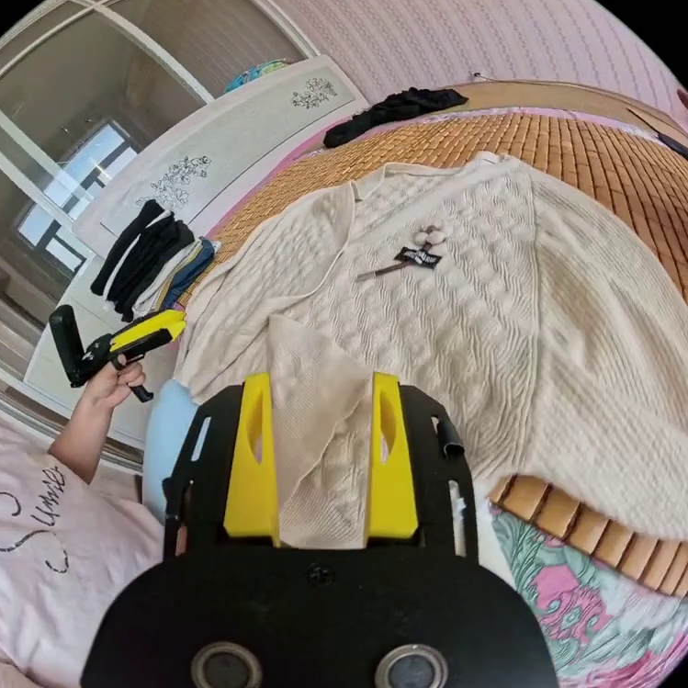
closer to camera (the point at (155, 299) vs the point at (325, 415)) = The point at (325, 415).
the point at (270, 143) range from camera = 1183 millimeters.
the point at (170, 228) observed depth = 635 millimeters.
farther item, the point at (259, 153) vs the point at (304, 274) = The point at (259, 153).
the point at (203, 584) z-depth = 33 millimeters.
